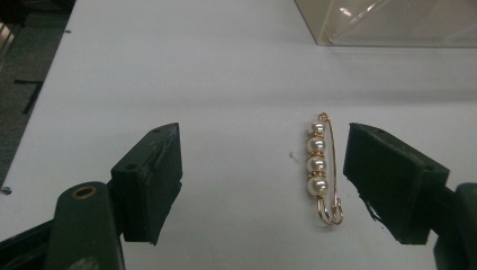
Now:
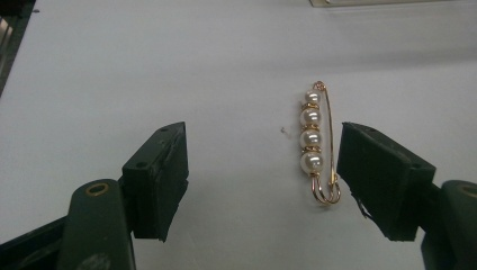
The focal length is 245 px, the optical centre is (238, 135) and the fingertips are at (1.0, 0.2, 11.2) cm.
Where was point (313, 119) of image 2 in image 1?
[319, 147]
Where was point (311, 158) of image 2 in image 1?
[317, 182]
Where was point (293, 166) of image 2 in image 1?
[300, 189]
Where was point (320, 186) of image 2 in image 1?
[325, 207]
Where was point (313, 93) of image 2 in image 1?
[319, 124]
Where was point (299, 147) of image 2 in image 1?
[306, 172]
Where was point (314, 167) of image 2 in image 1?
[320, 190]
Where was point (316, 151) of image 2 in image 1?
[322, 176]
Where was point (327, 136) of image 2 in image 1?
[331, 163]
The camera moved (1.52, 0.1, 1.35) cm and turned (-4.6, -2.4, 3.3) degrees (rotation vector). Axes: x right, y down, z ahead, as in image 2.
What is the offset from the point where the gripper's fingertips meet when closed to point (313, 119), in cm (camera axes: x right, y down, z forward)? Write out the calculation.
Same point in image 1: (319, 147)
Lens distortion: small
Corrected for the turn = (319, 147) rotated by (4.6, 2.4, -3.3) degrees = (331, 122)
Parallax in x = 331 - 313 = 18 px
Pixels from centre = 331 - 238 = 93 px
Depth = (focal length × move right - pixels from centre × move ahead) / parallax = (245 × 1.52 - 93 × 1.35) / 18 = (372.4 - 125.55) / 18 = 246.85 / 18 = 13.7 cm
Right of the camera = (x - centre x) × depth / focal length = (313 - 238) × 13.7 / 245 = 4.2 cm
Down from the camera = (y - centre y) × depth / focal length = (119 - 135) × 13.7 / 245 = -0.9 cm
Offset = (right, down, depth) - fingertips = (4.2, -0.9, 13.7) - (1.0, 0.2, 11.2) = (3.2, -1.1, 2.5) cm
Between the fingers? no
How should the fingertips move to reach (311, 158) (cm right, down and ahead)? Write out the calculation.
Same point in image 1: (317, 182)
Lens distortion: small
Corrected for the turn = (317, 182) rotated by (4.6, 2.4, -3.3) degrees = (330, 158)
Parallax in x = 330 - 311 = 19 px
Pixels from centre = 330 - 238 = 92 px
Depth = (focal length × move right - pixels from centre × move ahead) / parallax = (245 × 1.52 - 92 × 1.35) / 19 = (372.4 - 124.2) / 19 = 248.2 / 19 = 13.1 cm
Right of the camera = (x - centre x) × depth / focal length = (311 - 238) × 13.1 / 245 = 3.9 cm
Down from the camera = (y - centre y) × depth / focal length = (158 - 135) × 13.1 / 245 = 1.2 cm
Offset = (right, down, depth) - fingertips = (3.9, 1.2, 13.1) - (1.0, 0.2, 11.2) = (2.9, 1.0, 1.9) cm
Between the fingers? no
